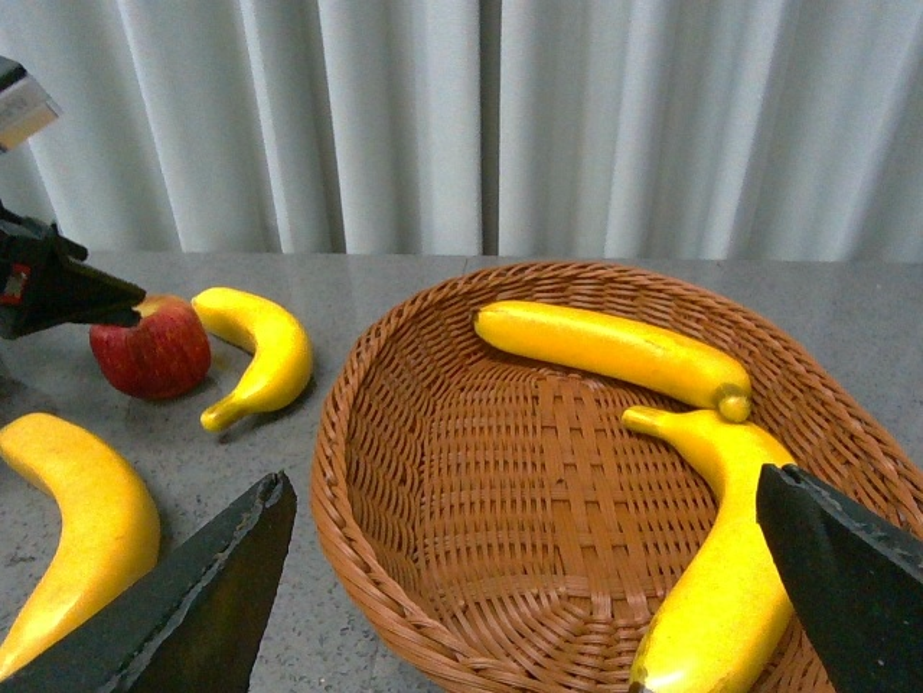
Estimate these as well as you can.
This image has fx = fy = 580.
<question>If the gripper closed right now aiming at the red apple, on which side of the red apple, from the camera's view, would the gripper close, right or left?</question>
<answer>Right.</answer>
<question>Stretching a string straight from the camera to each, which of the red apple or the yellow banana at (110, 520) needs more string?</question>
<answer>The red apple.</answer>
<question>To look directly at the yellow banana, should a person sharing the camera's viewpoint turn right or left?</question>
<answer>Left.</answer>
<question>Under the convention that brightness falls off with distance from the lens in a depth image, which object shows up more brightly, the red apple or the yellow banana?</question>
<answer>The yellow banana.</answer>
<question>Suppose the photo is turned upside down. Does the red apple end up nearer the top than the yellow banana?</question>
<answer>No.</answer>
